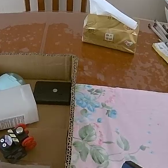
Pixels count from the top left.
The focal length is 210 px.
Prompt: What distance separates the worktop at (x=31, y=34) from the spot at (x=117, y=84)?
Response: 26.5 cm

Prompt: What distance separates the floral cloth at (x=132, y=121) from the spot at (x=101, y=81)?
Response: 11.1 cm

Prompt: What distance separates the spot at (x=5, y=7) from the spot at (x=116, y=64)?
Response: 106.7 cm

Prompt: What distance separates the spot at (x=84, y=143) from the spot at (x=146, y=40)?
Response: 36.2 cm

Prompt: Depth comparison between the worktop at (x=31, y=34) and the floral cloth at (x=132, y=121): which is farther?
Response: the worktop

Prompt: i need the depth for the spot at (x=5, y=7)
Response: 127.4 cm

